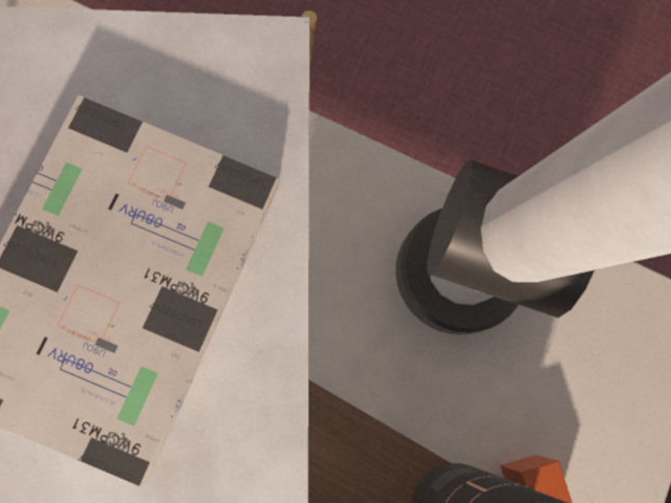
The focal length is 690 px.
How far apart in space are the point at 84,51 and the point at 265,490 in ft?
0.87

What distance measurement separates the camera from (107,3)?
1537 mm

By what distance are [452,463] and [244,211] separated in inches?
15.78

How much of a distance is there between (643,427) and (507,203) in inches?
14.75

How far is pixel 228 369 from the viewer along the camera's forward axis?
36.9 cm

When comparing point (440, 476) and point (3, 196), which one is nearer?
point (3, 196)

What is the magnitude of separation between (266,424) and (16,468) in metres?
0.13

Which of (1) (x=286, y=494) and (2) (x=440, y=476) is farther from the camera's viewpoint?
(2) (x=440, y=476)

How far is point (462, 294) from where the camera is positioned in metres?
0.62

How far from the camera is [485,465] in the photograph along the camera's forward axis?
0.67 m

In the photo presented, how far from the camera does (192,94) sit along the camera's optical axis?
15.64 inches

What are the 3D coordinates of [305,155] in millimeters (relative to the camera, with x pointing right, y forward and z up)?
(-17, 397, 55)

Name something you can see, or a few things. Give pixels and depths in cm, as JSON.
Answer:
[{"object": "book", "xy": [105, 291], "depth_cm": 35.3}]

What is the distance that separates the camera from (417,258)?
667 millimetres

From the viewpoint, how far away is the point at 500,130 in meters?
1.57

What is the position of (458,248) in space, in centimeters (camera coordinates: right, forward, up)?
(8.9, 50.3, 0.2)

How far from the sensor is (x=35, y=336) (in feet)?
1.13
